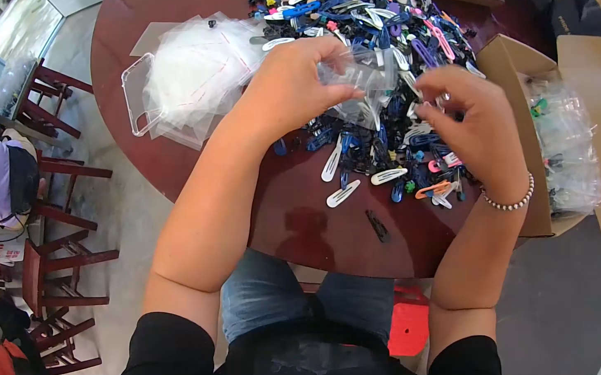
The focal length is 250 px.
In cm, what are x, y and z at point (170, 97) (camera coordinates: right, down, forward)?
(-17.8, -12.5, 30.0)

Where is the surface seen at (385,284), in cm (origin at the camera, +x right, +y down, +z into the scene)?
(19.5, 22.1, 52.9)

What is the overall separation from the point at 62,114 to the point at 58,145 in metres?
0.409

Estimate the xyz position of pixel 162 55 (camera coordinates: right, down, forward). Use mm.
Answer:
(-208, -203, 307)

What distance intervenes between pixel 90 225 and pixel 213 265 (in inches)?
53.27

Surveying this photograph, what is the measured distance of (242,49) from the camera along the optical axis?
12.32 inches

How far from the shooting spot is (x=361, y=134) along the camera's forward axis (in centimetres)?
30.6

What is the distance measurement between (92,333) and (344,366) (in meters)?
1.678

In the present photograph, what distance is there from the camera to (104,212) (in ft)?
3.596

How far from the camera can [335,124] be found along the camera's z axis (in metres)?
0.309

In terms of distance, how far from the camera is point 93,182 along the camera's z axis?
3.630 feet

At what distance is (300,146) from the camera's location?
0.314 m

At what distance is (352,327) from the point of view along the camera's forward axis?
0.421m

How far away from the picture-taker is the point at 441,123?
194 mm

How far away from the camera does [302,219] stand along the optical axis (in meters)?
0.303
